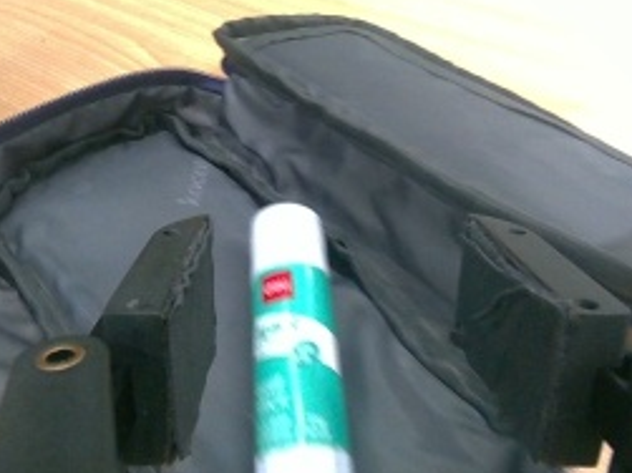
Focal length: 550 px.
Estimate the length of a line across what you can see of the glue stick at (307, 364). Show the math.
Actual size ≈ 2.3 cm
Edges: (256, 366), (339, 364)
Size in pixels = sqrt((339 - 256)^2 + (366 - 364)^2) = 83 px
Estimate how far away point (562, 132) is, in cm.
22.0
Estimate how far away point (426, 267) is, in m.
0.179
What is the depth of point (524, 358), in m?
0.080
